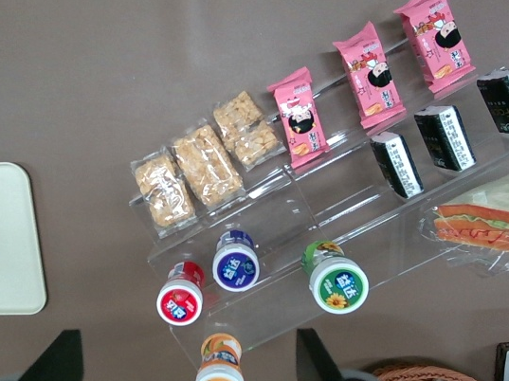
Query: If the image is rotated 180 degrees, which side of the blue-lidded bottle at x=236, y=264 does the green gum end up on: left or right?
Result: left
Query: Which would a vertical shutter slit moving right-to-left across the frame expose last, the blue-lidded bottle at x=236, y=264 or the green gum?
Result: the blue-lidded bottle
